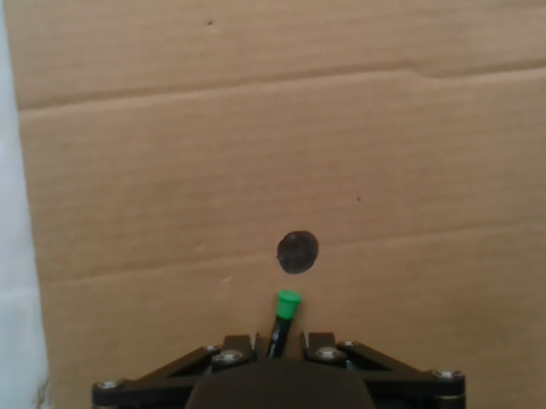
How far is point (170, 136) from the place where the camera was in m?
0.264

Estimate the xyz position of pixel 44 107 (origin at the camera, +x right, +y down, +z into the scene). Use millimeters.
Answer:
(-115, -49, 265)

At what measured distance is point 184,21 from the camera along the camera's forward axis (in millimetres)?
261

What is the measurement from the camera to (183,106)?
263 millimetres

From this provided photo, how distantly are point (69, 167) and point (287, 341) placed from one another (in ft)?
0.466

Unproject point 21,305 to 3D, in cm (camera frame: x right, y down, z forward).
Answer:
(-13.0, 5.2, 27.2)

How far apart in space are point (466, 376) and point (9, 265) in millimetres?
243

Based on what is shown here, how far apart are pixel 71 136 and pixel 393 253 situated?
17.5 cm

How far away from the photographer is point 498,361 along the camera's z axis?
26.5 centimetres

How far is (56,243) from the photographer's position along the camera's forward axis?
26.7cm

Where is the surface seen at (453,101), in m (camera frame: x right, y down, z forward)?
(0.092, -0.053, 0.261)

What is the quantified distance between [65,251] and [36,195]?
32 millimetres

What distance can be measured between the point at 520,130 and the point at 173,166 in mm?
179

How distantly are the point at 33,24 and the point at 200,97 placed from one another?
0.299ft

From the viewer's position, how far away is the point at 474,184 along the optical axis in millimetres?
262

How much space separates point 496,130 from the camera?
0.858 feet

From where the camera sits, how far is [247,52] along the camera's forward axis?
0.262m

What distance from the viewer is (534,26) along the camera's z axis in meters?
0.259
